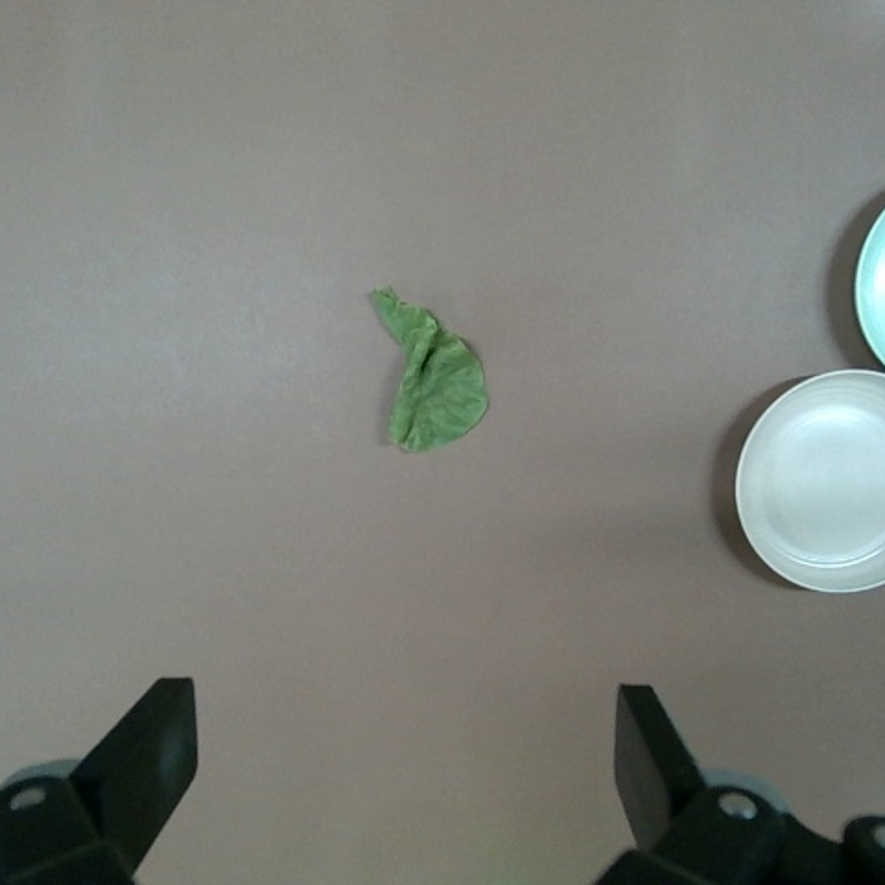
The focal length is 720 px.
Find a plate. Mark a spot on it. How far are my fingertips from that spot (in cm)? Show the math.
Where the fingertips would meet: at (407, 720), depth: about 16.4 cm
Plate: at (849, 461), depth: about 63.9 cm
Forward = object depth - fingertip depth = 63.9 - 16.4 = 47.5 cm
Right of the fingertips: about 36.8 cm
Down from the fingertips: about -5.2 cm
Distance = sqrt(forward^2 + right^2 + down^2) = sqrt(47.5^2 + 36.8^2 + (-5.2)^2) = 60.3 cm
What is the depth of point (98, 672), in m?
0.66
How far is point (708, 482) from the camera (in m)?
0.65
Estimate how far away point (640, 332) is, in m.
0.63
